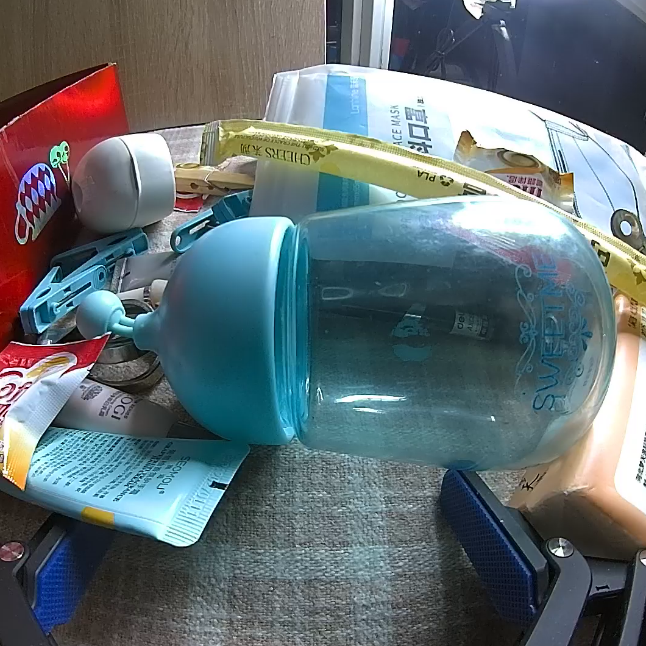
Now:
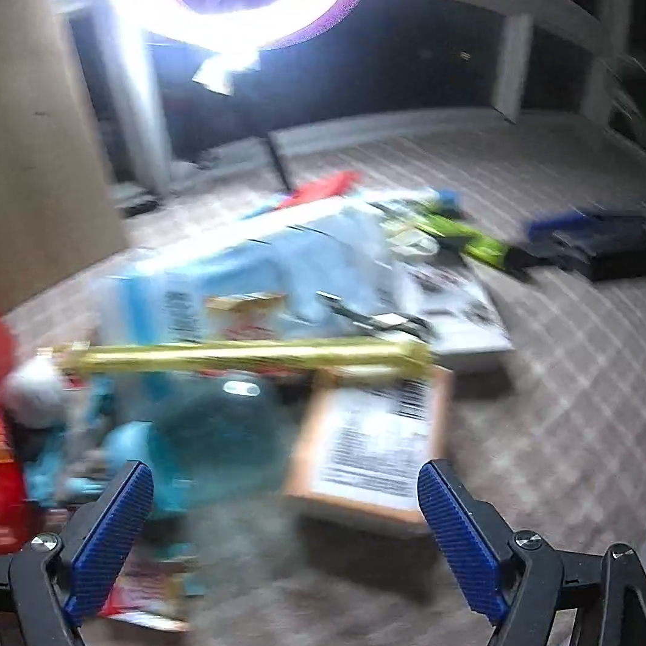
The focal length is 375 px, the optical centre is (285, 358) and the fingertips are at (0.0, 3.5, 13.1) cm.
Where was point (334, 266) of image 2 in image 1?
[620, 196]
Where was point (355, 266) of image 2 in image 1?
[643, 212]
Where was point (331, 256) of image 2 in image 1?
[616, 184]
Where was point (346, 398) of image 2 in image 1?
out of view
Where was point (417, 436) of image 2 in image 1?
out of view
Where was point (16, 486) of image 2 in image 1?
[20, 291]
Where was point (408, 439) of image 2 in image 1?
out of view
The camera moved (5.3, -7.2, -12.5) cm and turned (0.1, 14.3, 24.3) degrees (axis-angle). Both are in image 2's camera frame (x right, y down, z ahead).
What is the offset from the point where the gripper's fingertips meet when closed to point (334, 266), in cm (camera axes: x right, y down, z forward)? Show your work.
In image 1: (620, 196)
Lens distortion: too large to triangulate
Depth ≈ 27.7 cm
Right of the camera ≈ 3.7 cm
Down from the camera ≈ -7.0 cm
Offset = (right, down, depth) - fingertips = (3.7, -7.0, 27.7) - (0.0, 3.5, 13.1) = (3.7, -10.5, 14.6) cm
Between the fingers? no
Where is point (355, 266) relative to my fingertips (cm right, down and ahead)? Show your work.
In image 1: (643, 212)
Lens distortion: too large to triangulate
Depth ≈ 27.9 cm
Right of the camera ≈ 5.4 cm
Down from the camera ≈ -7.1 cm
Offset = (right, down, depth) - fingertips = (5.4, -7.1, 27.9) - (0.0, 3.5, 13.1) = (5.4, -10.6, 14.8) cm
Between the fingers? no
